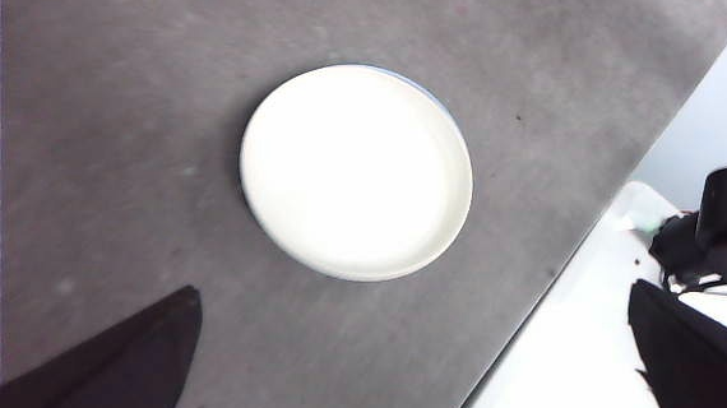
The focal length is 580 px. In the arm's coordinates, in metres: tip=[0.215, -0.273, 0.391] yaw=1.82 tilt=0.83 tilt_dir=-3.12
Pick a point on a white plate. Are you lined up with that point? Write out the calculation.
White plate: pixel (359, 177)
Where the gripper would land if lowered straight down: (303, 397)
Error right in the picture ≈ 0.032 m
Error up in the picture ≈ 0.181 m
Picture right, in the arm's axes = (cos(yaw), sin(yaw)) = (cos(1.82), sin(1.82)) = (-0.247, 0.969)
Picture up, in the arm's axes = (-sin(yaw), cos(yaw)) = (-0.969, -0.247)
Move = error right × picture right + error up × picture up = 0.032 × (-0.247, 0.969) + 0.181 × (-0.969, -0.247) = (-0.183, -0.014) m
Goal = tip + move = (0.215, -0.273) + (-0.183, -0.014) = (0.032, -0.287) m
Length of the move = √((-0.183)² + (-0.014)²) = 0.184 m
Lined up (within 0.02 m)? 0.184 ≥ 0.02, so no
